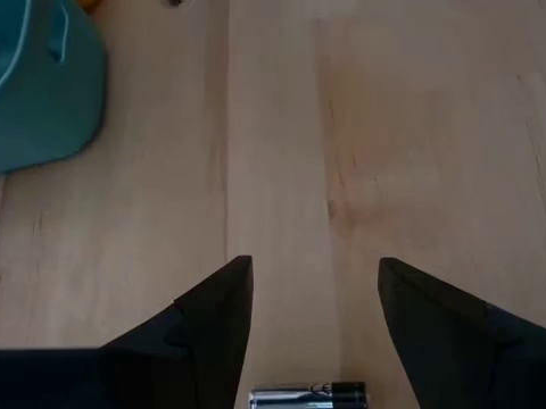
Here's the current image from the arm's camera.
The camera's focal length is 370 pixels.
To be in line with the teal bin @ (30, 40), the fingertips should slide 11.8 centimetres left.
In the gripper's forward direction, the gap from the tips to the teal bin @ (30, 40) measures 7.5 centimetres.
